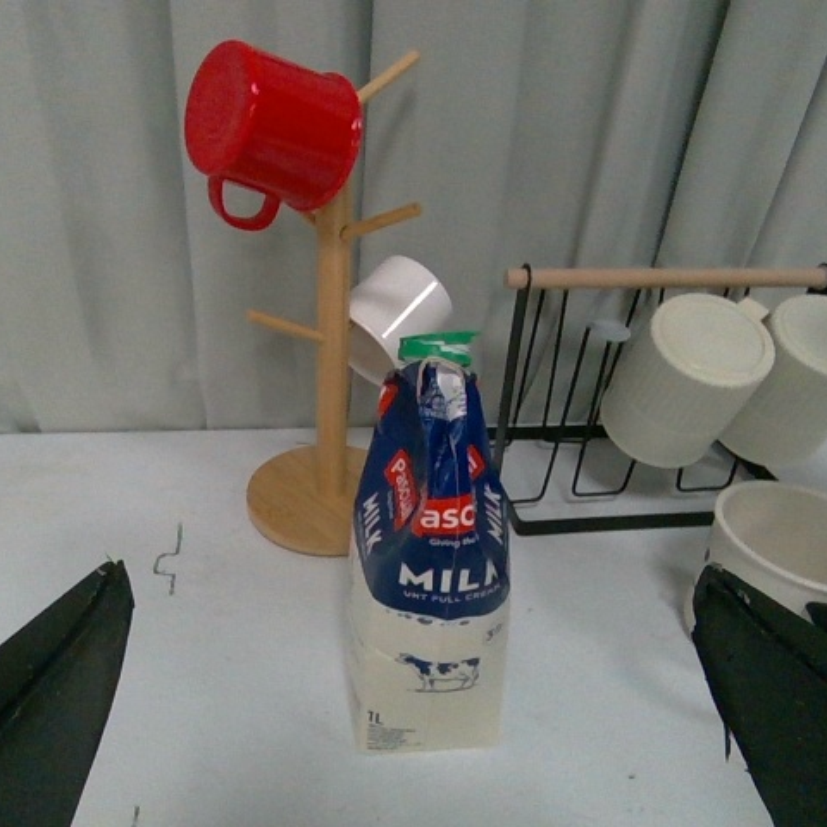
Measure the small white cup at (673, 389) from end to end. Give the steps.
True span ≈ 12.4 cm
Edges: (625, 452), (744, 300)
Span in pixels = √((744 - 625)² + (452 - 300)²) = 193 px
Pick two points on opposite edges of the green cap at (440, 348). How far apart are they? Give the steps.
True span ≈ 2.8 cm
Edges: (400, 348), (469, 348)
Span in pixels = 469 - 400 = 69 px
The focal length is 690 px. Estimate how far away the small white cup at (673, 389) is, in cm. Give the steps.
Distance = focal length · true span / span in pixels = 690 · 12.4 / 193 = 44.3 cm
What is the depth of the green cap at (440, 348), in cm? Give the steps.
Distance = focal length · true span / span in pixels = 690 · 2.8 / 69 = 28.0 cm
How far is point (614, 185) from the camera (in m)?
0.49
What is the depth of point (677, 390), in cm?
41.5
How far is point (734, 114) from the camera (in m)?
0.47
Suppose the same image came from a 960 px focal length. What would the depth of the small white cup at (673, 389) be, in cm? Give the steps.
Distance = focal length · true span / span in pixels = 960 · 12.4 / 193 = 61.7 cm
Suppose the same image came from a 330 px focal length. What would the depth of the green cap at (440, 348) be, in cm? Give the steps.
Distance = focal length · true span / span in pixels = 330 · 2.8 / 69 = 13.4 cm
